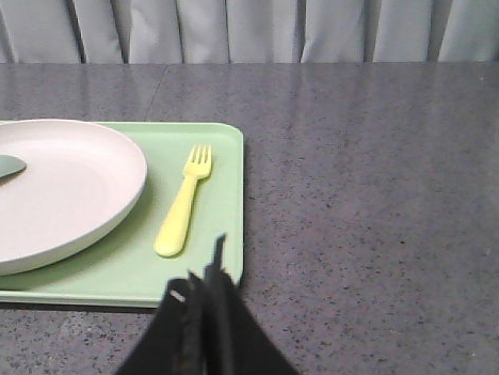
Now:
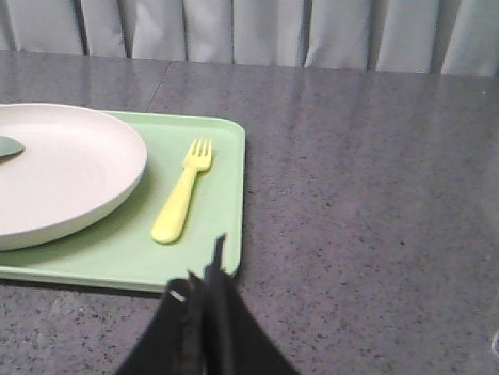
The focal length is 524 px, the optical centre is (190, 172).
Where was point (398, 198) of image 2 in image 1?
[397, 195]
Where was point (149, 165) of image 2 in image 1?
[150, 176]
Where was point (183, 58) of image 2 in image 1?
[180, 60]
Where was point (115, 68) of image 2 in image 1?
[113, 76]
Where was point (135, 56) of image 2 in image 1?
[132, 61]
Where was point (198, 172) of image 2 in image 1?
[199, 180]
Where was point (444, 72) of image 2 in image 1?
[441, 59]
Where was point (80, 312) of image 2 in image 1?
[88, 333]
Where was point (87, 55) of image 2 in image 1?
[85, 63]
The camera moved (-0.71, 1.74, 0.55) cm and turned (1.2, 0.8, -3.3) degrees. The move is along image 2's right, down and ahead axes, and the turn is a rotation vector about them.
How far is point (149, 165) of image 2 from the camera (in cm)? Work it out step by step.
In image 1: (150, 176)
Lens distortion: small
With the camera's turn undone = (150, 176) rotated by (-1.2, -0.8, 3.3) degrees = (142, 184)
Disparity in y = 184 - 165 = 19 px
Pixels from centre = 184 - 172 = 12 px
Depth = (focal length * move down - pixels from centre * move ahead) / disparity = (524 * 1.74 - 12 * 0.55) / 19 = (911.76 - 6.6) / 19 = 905.16 / 19 = 47.6 cm
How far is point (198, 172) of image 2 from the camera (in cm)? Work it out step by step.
In image 1: (199, 180)
Lens distortion: small
With the camera's turn undone = (199, 180) rotated by (-1.2, -0.8, 3.3) degrees = (191, 191)
Disparity in y = 191 - 172 = 19 px
Pixels from centre = 191 - 172 = 19 px
Depth = (focal length * move down - pixels from centre * move ahead) / disparity = (524 * 1.74 - 19 * 0.55) / 19 = (911.76 - 10.45) / 19 = 901.31 / 19 = 47.4 cm
